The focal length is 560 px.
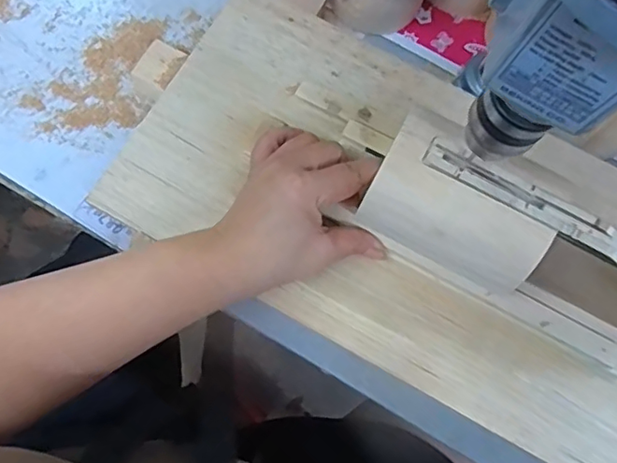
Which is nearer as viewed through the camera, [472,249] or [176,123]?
[472,249]

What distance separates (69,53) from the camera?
43.4cm

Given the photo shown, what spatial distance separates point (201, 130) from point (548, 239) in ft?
0.770

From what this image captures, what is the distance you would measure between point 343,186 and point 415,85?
0.138m

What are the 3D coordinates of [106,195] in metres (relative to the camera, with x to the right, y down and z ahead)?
(-0.135, -0.024, 0.371)

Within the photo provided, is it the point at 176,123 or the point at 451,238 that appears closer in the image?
the point at 451,238

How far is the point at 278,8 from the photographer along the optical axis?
431 mm

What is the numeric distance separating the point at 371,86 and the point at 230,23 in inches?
4.60

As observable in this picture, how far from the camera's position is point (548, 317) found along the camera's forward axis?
0.369 m

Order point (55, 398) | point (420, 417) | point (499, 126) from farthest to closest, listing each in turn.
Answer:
point (420, 417), point (55, 398), point (499, 126)

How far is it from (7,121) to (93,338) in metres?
0.214

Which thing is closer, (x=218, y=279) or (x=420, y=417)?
(x=218, y=279)

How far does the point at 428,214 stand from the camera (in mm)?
315

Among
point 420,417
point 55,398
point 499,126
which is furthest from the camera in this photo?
point 420,417

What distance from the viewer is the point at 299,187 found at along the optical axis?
0.319m

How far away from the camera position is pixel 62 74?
429 millimetres

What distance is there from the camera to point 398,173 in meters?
0.314

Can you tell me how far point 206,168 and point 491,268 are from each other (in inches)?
7.76

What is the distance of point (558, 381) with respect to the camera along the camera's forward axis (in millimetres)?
368

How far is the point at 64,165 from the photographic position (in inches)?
16.14

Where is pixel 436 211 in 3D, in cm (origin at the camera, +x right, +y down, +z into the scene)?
(7.0, -1.1, 31.4)

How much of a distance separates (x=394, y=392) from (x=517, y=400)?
7.6 centimetres

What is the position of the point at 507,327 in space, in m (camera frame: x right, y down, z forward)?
(0.129, 0.062, 0.374)
